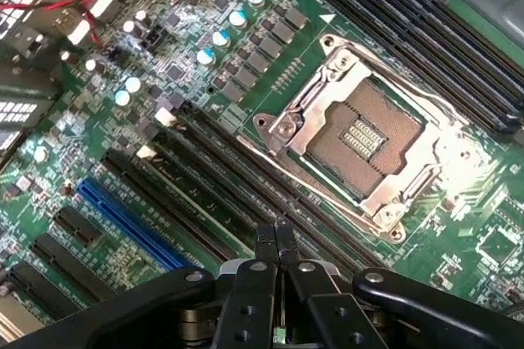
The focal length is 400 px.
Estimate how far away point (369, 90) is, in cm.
20.8
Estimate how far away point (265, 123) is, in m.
0.211
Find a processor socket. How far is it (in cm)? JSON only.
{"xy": [360, 136], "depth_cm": 20.9}
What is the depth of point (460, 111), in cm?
20.7
